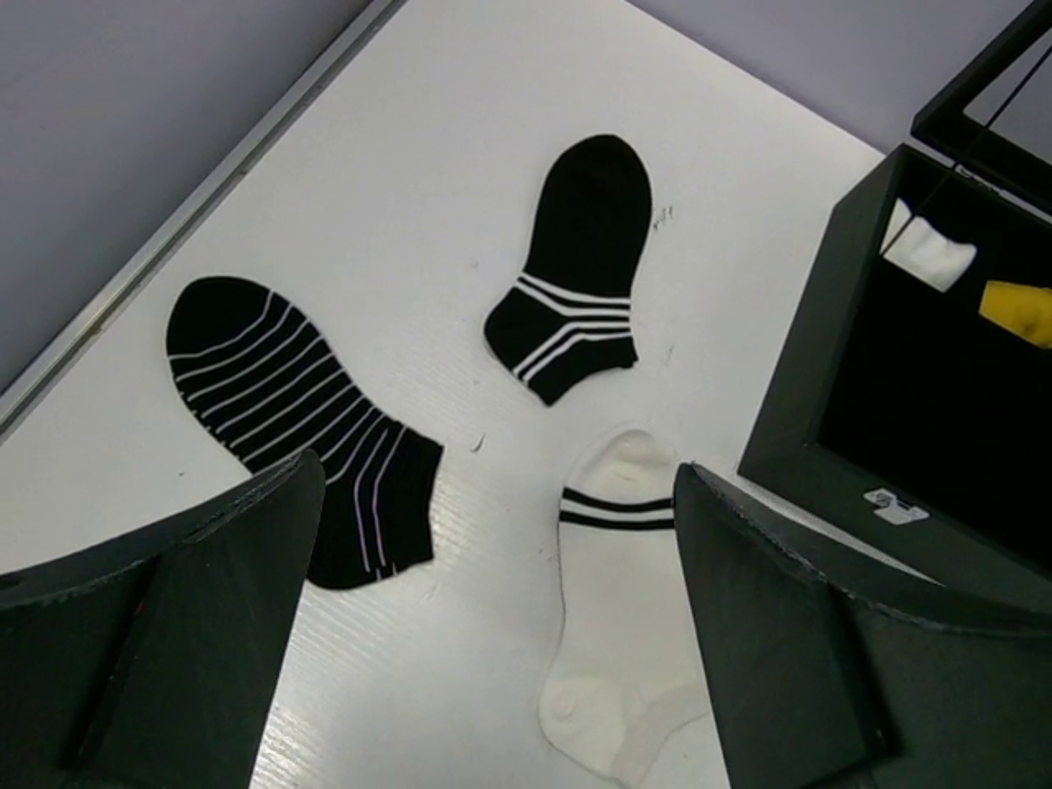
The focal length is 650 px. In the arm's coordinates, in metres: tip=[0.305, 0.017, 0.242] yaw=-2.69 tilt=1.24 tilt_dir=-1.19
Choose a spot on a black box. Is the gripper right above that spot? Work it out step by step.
Black box: pixel (904, 428)
Going straight down, the gripper lands at: (426, 568)
Gap right in the image ≈ 0.294 m
Gap up in the image ≈ 0.093 m
Image right, in the arm's axes = (cos(yaw), sin(yaw)) = (cos(-2.69), sin(-2.69)) = (-0.900, -0.436)
Image up, in the arm's axes = (-sin(yaw), cos(yaw)) = (0.436, -0.900)
Move = gap right · image right + gap up · image up = 0.294 · (-0.900, -0.436) + 0.093 · (0.436, -0.900) = (-0.224, -0.212) m
Target = tip + move = (0.305, 0.017) + (-0.224, -0.212) = (0.081, -0.195) m
Distance to move = √((-0.224)² + (-0.212)²) = 0.308 m
Lined up (within 0.02 m)? 0.308 ≥ 0.02, so no
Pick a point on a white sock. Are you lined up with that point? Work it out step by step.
White sock: pixel (922, 250)
Going straight down, the gripper lands at: (426, 568)
Gap right in the image ≈ 0.324 m
Gap up in the image ≈ 0.221 m
Image right, in the arm's axes = (cos(yaw), sin(yaw)) = (cos(-2.69), sin(-2.69)) = (-0.900, -0.436)
Image up, in the arm's axes = (-sin(yaw), cos(yaw)) = (0.436, -0.900)
Move = gap right · image right + gap up · image up = 0.324 · (-0.900, -0.436) + 0.221 · (0.436, -0.900) = (-0.195, -0.340) m
Target = tip + move = (0.305, 0.017) + (-0.195, -0.340) = (0.110, -0.323) m
Distance to move = √((-0.195)² + (-0.340)²) = 0.392 m
Lined up (within 0.02 m)? 0.392 ≥ 0.02, so no
